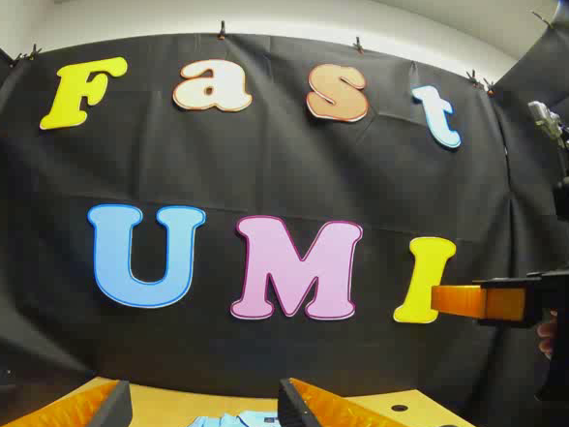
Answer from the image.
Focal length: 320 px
<question>i need the depth for pixel (x=402, y=144)
Measure in inches. Just the number.</question>
<answer>36.8</answer>
<question>Quick check: how far is pixel (x=311, y=331) from pixel (x=360, y=216)? Measure in inches. Just the number.</question>
<answer>15.5</answer>
<question>Pixel (x=119, y=33) to pixel (x=88, y=183), how far? Measure in inches. Just the number.</question>
<answer>29.5</answer>
<question>Tell me the distance from the viewpoint to pixel (x=345, y=146). Measure in inches. Just the number.</question>
<answer>36.1</answer>
<question>Roughly how far is pixel (x=157, y=149) from pixel (x=345, y=146) in the actual scene? Measure in inches. Just the number.</question>
<answer>21.9</answer>
